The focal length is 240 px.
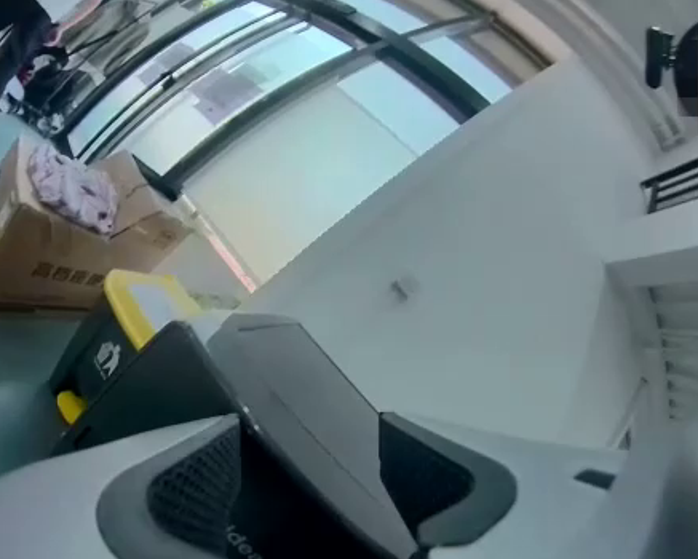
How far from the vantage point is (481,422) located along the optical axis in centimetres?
97.6

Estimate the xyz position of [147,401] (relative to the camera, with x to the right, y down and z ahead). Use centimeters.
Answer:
(-10.4, 6.4, 9.1)

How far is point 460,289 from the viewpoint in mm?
1021

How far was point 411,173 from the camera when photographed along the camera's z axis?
41.18 inches

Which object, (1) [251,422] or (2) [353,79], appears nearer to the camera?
(1) [251,422]

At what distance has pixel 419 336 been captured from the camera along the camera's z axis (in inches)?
38.37

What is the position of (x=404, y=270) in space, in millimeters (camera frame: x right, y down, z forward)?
(229, -37, 996)

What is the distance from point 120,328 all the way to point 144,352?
611mm

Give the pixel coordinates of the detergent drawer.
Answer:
[313,430]

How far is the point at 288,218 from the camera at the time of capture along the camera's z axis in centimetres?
128.8

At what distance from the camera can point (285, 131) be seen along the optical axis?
1369mm

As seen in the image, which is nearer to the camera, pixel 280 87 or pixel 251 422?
pixel 251 422

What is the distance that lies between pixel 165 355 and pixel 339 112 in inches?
69.27

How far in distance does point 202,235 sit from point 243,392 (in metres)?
1.390

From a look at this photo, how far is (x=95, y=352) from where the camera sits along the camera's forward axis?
1.451ft

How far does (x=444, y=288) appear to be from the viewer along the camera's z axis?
1.011 m

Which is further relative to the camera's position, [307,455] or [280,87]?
[280,87]

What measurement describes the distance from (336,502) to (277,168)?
59.44 inches
